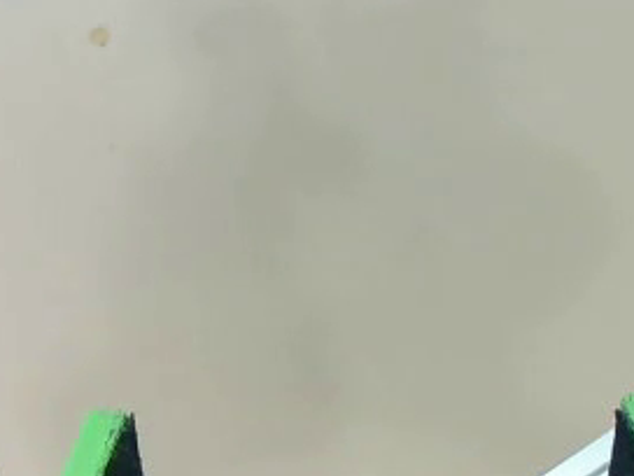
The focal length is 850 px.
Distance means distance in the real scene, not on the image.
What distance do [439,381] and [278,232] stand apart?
17.0 centimetres

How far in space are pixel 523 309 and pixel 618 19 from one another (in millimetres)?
262

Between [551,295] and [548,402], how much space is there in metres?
0.083

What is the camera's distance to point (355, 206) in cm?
66.2

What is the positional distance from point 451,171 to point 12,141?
37.4cm

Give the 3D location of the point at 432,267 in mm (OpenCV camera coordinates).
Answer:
(89, 23, 649)

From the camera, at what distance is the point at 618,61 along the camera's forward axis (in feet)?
2.180

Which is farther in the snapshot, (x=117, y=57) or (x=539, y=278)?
(x=117, y=57)

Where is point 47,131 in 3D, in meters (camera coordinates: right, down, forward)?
(-0.232, -0.089, 0.698)

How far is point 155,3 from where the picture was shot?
711 millimetres

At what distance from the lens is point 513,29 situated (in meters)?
0.678

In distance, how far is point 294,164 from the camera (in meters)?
0.673

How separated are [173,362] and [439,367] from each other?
0.206 m

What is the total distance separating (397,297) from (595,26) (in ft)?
0.930

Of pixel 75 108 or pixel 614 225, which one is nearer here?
pixel 614 225

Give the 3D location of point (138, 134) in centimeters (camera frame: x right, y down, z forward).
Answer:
(-14.9, -8.5, 69.0)

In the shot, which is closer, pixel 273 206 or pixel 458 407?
pixel 458 407

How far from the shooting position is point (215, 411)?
0.643 metres

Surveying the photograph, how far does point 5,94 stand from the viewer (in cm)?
70.9

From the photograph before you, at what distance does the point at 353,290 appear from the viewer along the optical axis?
65.1 centimetres

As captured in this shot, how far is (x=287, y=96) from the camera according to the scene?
684mm
